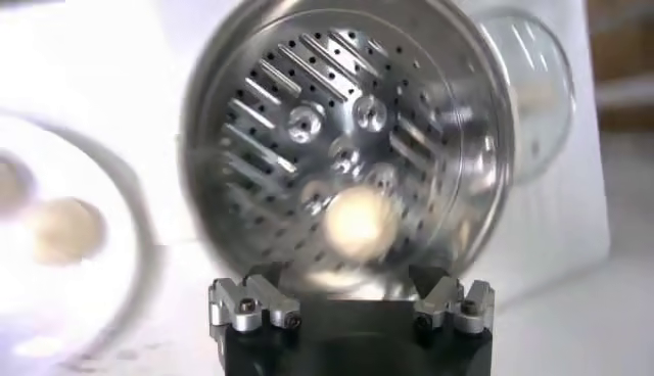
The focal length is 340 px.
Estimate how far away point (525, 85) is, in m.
0.590
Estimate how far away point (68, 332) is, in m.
0.442
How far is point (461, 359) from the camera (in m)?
0.129
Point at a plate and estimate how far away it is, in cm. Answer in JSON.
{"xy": [63, 301], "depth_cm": 43.8}
